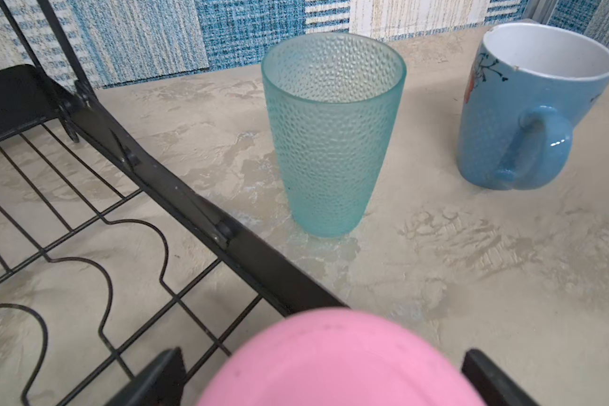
Operator: So if I just push forward from here, do I pass within 1 cm of the teal cup at (321, 157)? Return a boolean.
Robot: False
Operator: how much do we shift the wrist sideways to center the fingers on the opaque pink cup at (336, 399)
Use a full sentence.
Robot: The left/right gap between the gripper fingers and the opaque pink cup at (336, 399) measures 0.2 cm right.
Operator: Determine if the end effector, advanced 6 cm along its pointing direction, would still be short of the teal cup at (321, 157). Return a boolean.
Robot: True
